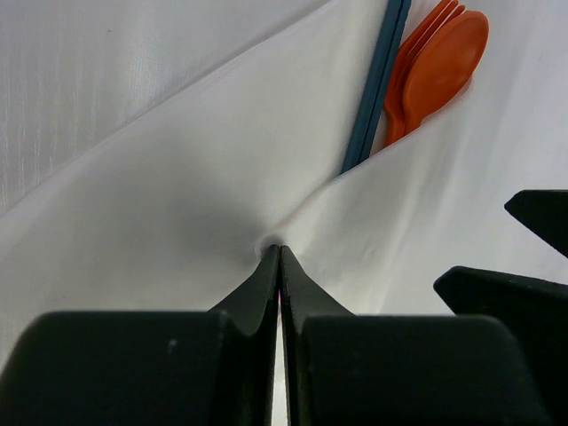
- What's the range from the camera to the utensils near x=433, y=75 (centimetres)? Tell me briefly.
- The camera sees the utensils near x=433, y=75 at a depth of 15.0 centimetres.
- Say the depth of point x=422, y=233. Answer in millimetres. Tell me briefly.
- Point x=422, y=233 sits 207 millimetres from the camera.
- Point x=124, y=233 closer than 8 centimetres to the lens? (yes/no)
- no
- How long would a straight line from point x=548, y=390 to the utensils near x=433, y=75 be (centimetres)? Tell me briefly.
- From point x=548, y=390 to the utensils near x=433, y=75 it is 12.2 centimetres.
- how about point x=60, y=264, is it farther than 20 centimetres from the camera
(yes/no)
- no
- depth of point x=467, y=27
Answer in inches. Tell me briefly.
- Point x=467, y=27 sits 5.8 inches from the camera.
